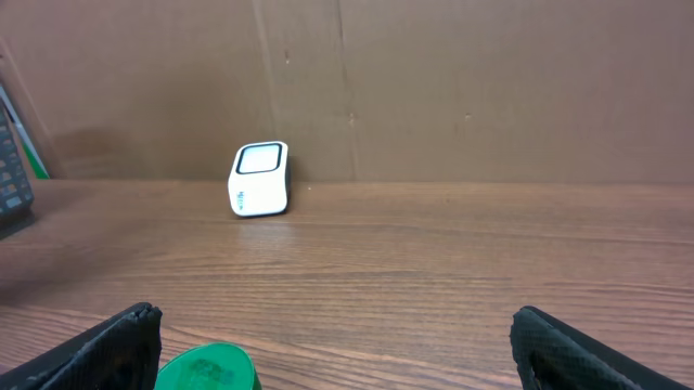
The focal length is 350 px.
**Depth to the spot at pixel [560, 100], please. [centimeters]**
Approx. 51.2 centimeters

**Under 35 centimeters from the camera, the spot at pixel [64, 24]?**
No

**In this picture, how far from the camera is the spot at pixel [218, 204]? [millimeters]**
Approx. 622 millimeters

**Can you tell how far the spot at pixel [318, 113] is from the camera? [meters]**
Approx. 0.621 meters

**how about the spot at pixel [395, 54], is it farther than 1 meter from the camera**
No

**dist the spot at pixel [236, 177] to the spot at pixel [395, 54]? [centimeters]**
Approx. 31.2 centimeters

